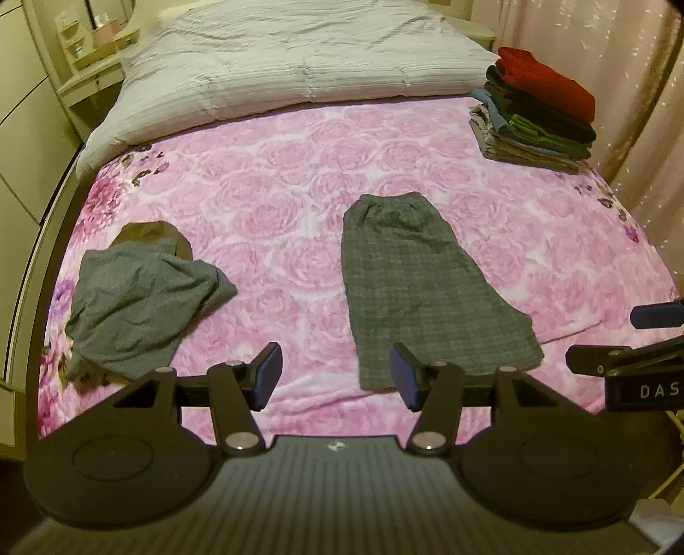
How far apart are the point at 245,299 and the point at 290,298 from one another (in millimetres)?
76

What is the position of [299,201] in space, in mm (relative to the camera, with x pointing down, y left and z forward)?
(-144, 75, 633)

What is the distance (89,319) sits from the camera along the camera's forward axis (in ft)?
1.26

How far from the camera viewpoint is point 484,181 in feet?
2.21

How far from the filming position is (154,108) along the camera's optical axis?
727 millimetres

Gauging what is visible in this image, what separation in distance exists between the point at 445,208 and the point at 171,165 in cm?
67.4

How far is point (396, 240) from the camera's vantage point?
1.861 ft

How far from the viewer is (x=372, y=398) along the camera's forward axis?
0.41 metres

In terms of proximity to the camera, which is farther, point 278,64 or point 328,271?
point 278,64

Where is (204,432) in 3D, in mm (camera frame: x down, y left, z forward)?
(222, 183, 378)

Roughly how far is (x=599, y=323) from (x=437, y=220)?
1.252 feet

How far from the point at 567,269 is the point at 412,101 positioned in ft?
2.21

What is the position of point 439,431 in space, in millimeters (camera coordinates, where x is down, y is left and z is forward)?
(36, -23, 63)

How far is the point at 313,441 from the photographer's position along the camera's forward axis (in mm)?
61

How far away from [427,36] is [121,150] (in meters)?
1.19

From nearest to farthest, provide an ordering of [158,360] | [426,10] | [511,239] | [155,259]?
[158,360], [155,259], [511,239], [426,10]

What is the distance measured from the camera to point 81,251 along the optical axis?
0.57 m

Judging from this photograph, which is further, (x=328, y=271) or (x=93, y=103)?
(x=93, y=103)

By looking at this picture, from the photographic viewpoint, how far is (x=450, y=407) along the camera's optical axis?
73mm

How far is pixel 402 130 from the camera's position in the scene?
77.7 cm

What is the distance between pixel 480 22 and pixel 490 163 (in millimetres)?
1637

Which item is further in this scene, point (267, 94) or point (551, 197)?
point (267, 94)

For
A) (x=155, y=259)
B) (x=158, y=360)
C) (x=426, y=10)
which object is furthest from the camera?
(x=426, y=10)
